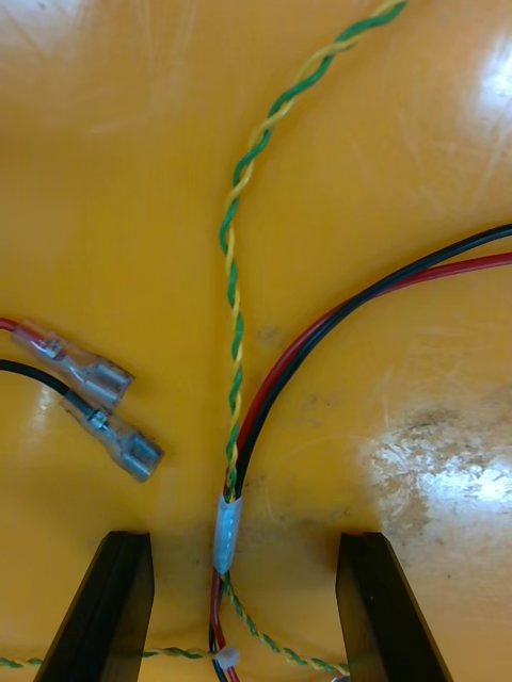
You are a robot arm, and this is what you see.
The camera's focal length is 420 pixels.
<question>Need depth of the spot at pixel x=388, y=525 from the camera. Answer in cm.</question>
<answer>9.7</answer>
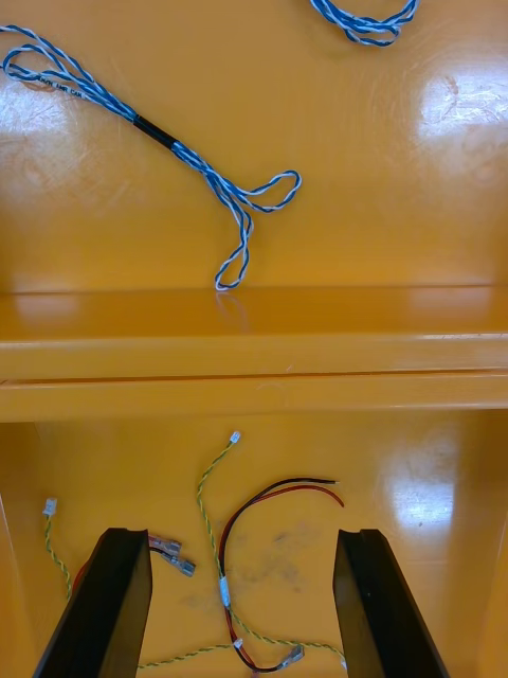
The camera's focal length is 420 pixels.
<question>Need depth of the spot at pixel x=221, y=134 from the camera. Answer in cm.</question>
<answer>18.2</answer>
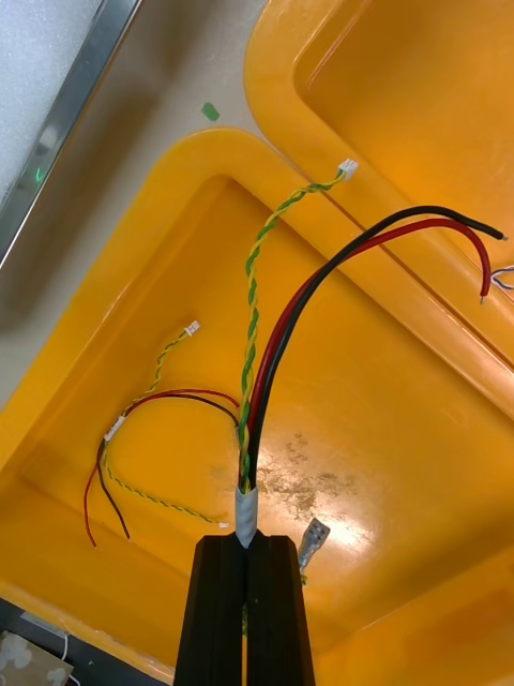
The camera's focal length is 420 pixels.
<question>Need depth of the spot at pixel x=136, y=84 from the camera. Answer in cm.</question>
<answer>19.0</answer>
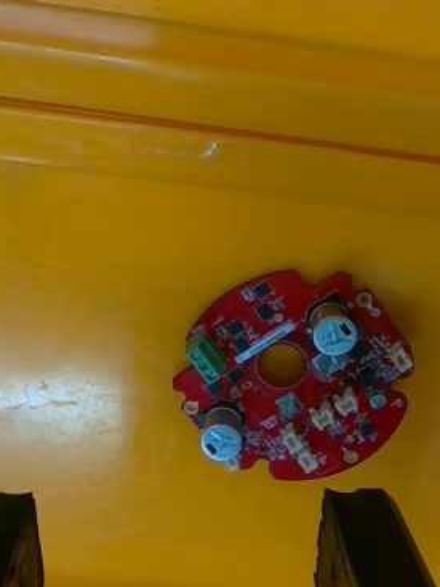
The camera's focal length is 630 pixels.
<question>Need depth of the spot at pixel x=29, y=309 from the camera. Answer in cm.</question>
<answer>25.4</answer>
